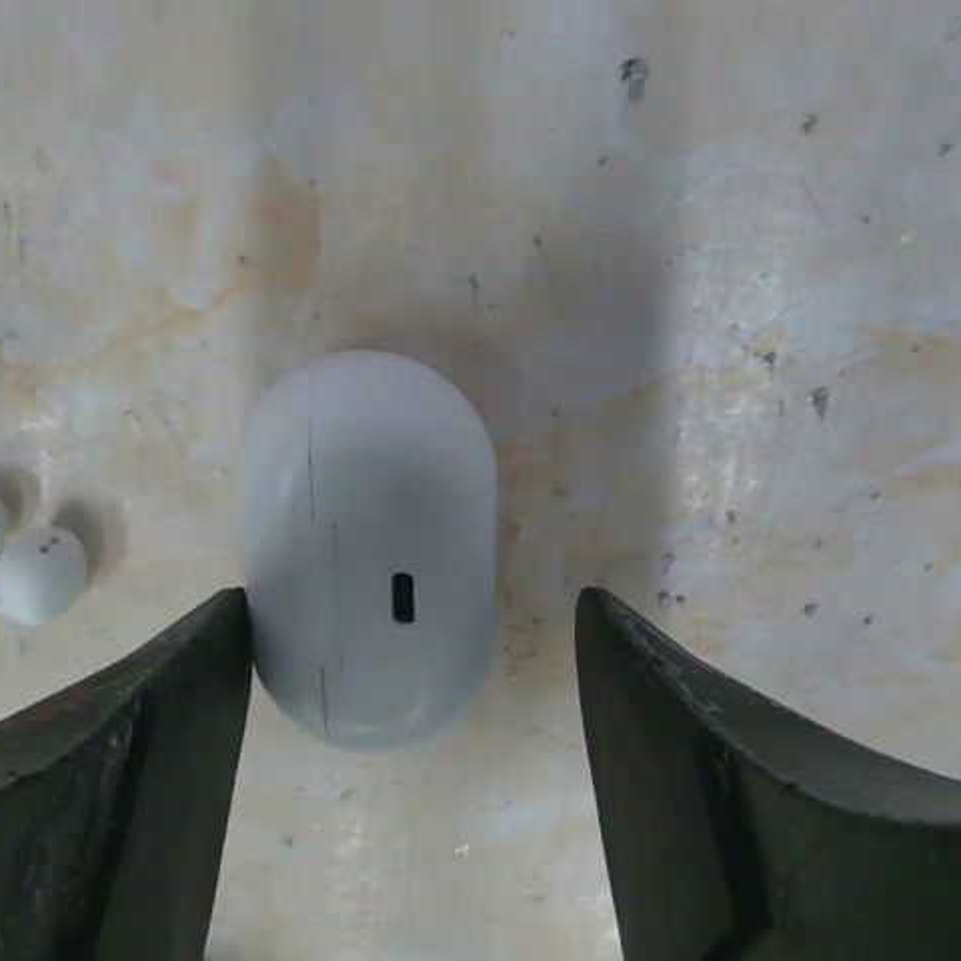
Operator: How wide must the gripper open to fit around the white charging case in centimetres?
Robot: 3.8 centimetres.
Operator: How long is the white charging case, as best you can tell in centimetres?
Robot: 6.1 centimetres.
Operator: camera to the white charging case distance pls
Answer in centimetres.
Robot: 12.4 centimetres.
